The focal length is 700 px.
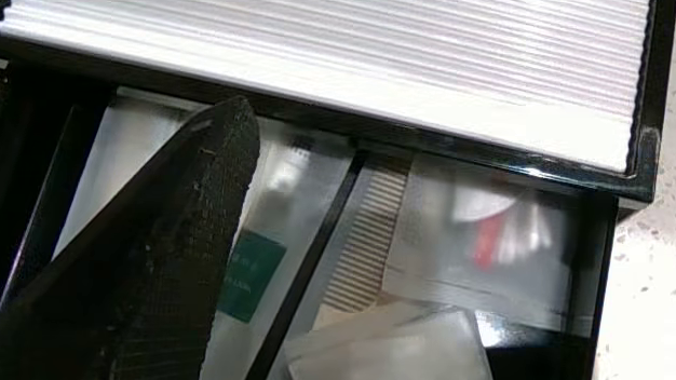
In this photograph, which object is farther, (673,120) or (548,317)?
(673,120)

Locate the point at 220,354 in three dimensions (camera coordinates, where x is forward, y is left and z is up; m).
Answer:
(0.248, 0.038, -0.055)

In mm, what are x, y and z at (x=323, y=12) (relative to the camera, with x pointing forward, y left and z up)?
(229, 4, 57)

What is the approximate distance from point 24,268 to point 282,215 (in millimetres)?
94

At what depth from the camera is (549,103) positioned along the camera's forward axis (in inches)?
8.44

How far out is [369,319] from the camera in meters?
0.237

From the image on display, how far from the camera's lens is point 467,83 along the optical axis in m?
0.218

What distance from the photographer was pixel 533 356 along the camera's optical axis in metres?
0.231

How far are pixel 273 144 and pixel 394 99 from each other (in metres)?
0.056

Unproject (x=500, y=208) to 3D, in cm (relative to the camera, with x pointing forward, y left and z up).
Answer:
(24.0, -5.6, -0.7)

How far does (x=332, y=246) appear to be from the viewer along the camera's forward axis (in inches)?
9.87

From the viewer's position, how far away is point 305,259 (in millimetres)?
250

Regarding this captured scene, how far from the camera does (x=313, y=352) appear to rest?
233mm

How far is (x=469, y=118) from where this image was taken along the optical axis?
0.215 metres

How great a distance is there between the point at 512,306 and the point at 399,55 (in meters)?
0.092

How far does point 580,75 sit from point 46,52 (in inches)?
6.59

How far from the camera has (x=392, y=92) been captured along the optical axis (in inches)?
8.65

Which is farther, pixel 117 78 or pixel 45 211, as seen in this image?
pixel 45 211

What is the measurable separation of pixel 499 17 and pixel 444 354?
111mm

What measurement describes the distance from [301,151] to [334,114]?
0.133 ft
